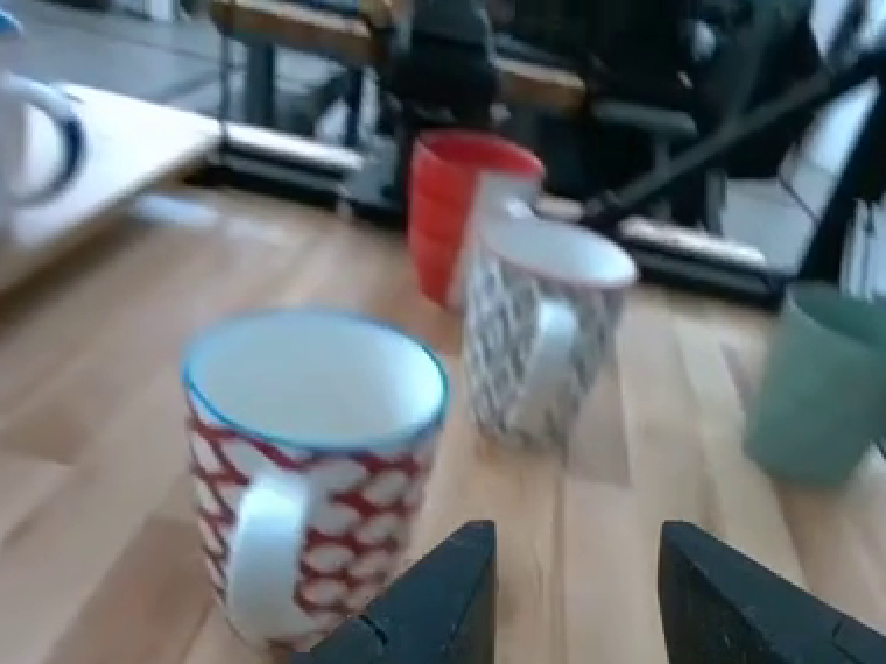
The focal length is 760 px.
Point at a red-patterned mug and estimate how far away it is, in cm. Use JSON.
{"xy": [315, 392], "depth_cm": 26.3}
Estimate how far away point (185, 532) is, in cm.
31.4
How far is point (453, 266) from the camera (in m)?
0.516
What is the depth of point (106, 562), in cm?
29.2
